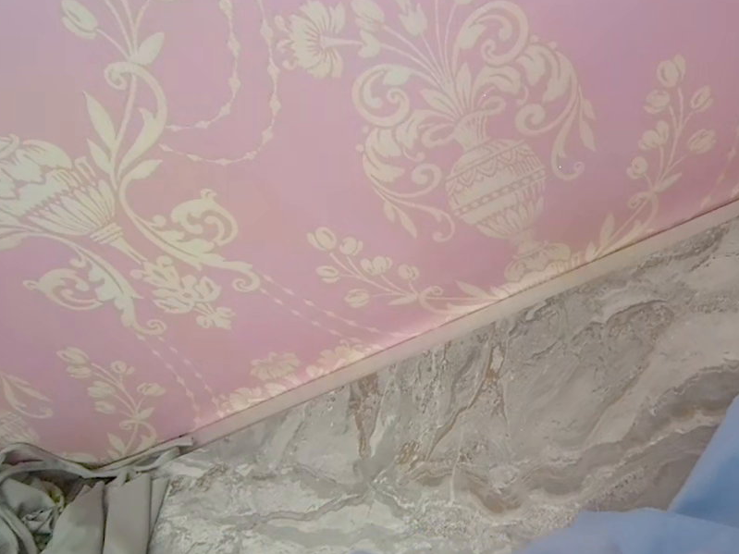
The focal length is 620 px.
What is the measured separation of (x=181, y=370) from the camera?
2.115 ft

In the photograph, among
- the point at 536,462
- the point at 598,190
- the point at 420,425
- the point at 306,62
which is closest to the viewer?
the point at 306,62

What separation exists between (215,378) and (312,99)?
31.9 cm

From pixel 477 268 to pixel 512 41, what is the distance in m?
0.205

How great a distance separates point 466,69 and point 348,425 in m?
0.318

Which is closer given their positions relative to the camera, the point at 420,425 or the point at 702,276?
the point at 702,276

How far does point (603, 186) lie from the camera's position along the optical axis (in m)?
0.496

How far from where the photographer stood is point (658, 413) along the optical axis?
1.408ft

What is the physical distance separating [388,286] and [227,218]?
0.480 ft

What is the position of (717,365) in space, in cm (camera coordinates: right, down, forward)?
(26.1, 6.2, 42.3)

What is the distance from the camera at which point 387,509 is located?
1.688 feet

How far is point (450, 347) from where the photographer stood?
0.571m

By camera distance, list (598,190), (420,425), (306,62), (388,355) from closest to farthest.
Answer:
(306,62)
(598,190)
(420,425)
(388,355)

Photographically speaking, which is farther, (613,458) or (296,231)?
(296,231)

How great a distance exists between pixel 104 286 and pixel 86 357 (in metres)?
0.096

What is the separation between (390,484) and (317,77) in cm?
30.6

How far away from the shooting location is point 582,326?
1.660 feet

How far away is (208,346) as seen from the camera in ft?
2.040

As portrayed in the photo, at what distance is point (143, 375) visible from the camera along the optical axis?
0.649m

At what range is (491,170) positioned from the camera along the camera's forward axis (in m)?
0.483

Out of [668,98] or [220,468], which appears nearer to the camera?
[668,98]

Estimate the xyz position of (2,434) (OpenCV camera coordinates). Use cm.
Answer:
(-35.7, 15.1, 70.8)

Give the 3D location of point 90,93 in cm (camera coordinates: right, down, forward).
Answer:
(-16.8, -10.6, 44.0)
